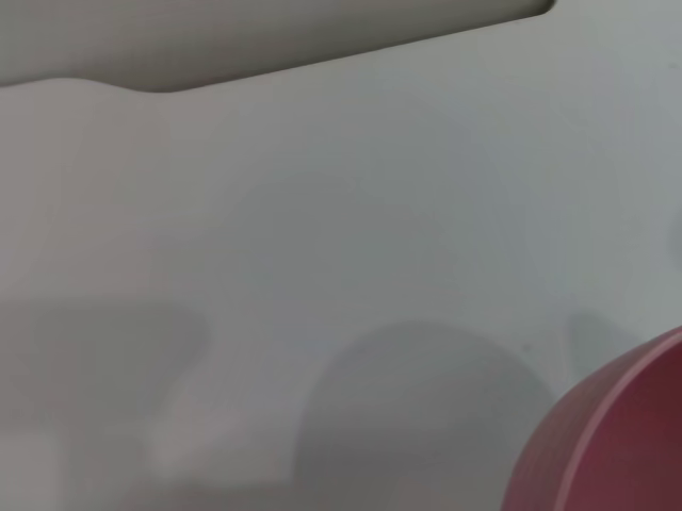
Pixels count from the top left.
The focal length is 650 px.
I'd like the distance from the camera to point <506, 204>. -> About 37.7 cm
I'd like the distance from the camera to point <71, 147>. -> About 31.4 cm
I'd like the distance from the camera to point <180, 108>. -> About 34.3 cm
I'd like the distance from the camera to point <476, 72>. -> About 42.6 cm
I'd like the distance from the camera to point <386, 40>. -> About 45.4 cm
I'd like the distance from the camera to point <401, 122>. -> About 38.4 cm
